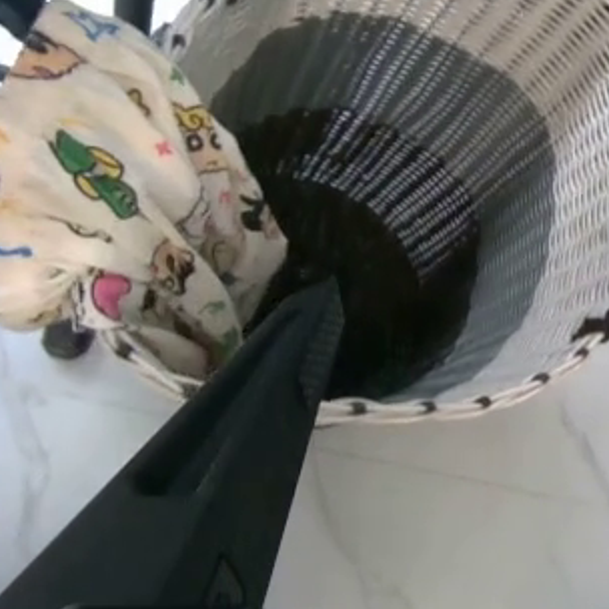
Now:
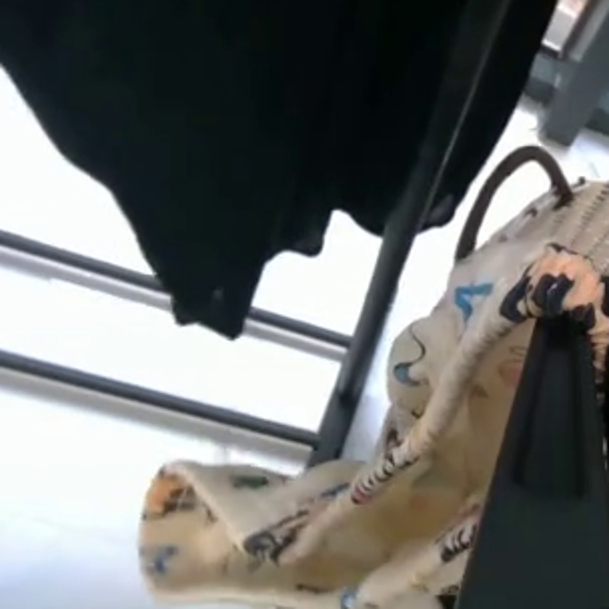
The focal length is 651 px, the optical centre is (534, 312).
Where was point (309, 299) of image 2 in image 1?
hidden
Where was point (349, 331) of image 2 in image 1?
hidden
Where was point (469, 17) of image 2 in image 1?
out of view
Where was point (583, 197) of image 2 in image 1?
out of view
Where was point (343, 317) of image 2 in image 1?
hidden
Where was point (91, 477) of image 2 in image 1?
out of view
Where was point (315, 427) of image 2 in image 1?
hidden
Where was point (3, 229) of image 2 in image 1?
out of view
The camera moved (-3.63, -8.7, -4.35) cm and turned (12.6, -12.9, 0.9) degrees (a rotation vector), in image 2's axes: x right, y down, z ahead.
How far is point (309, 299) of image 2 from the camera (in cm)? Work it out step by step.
In image 1: hidden, so can't triangulate
Depth ≈ 88.5 cm
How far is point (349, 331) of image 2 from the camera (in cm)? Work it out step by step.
In image 1: hidden, so can't triangulate
Depth ≈ 89.0 cm
